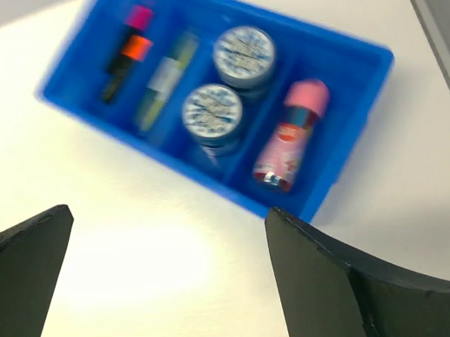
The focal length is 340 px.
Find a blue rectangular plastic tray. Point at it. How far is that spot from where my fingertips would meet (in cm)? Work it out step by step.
Where the fingertips would meet: pixel (166, 213), depth ≈ 14.9 cm
Blue rectangular plastic tray: pixel (352, 67), depth ≈ 35.7 cm
Ahead = object depth - fingertip depth = 35.7 - 14.9 = 20.8 cm
Right of the fingertips ≈ 18.8 cm
Down from the fingertips ≈ -12.7 cm
Total distance = √(ahead² + right² + down²) = √(20.8² + 18.8² + (-12.7)²) = 30.8 cm
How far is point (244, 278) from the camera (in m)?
0.390
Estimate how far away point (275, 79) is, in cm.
39.5
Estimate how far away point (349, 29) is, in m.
0.418
